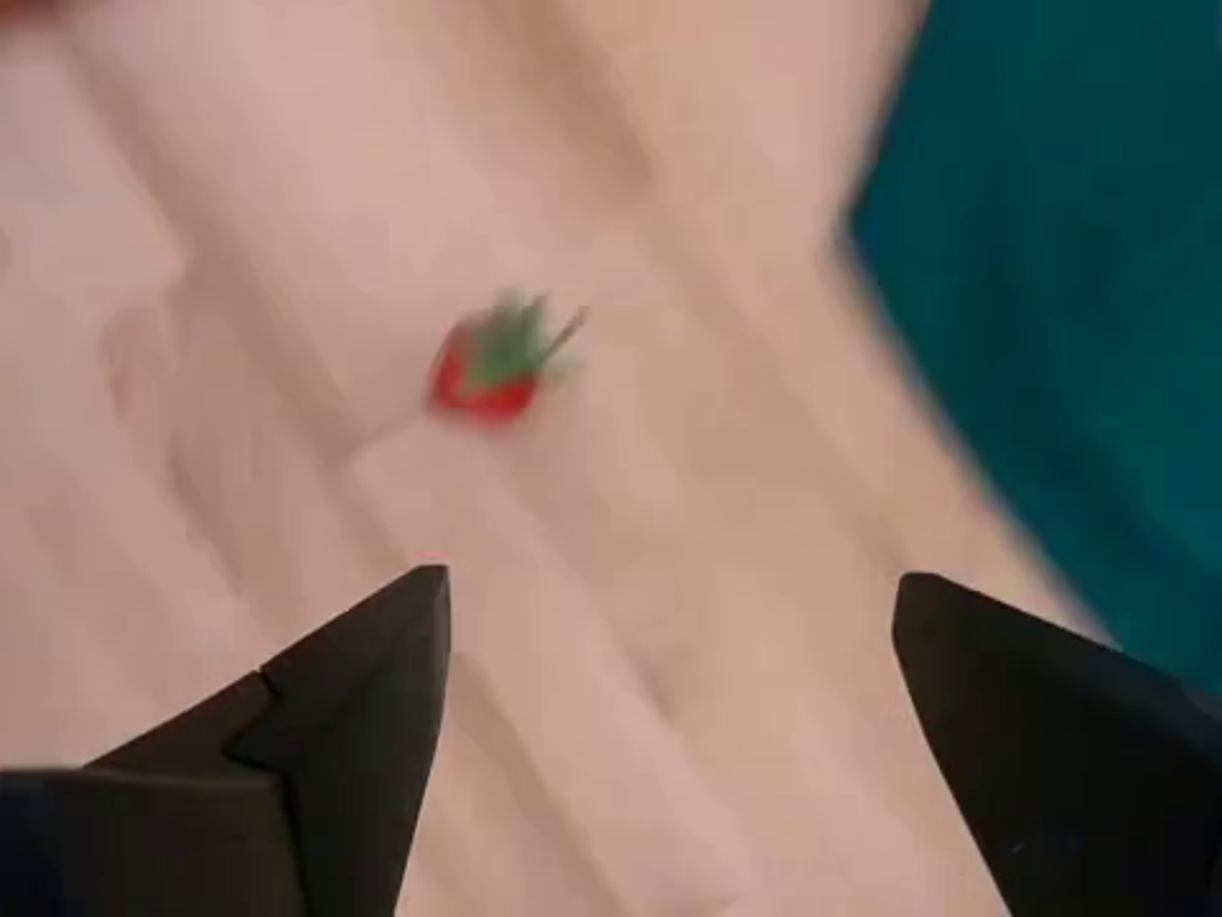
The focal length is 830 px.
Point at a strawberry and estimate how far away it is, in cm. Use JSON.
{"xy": [495, 355], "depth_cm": 26.3}
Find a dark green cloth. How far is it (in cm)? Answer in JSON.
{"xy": [1129, 227], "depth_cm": 25.6}
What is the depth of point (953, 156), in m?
0.25
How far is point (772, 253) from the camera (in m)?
0.26
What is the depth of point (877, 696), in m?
0.27
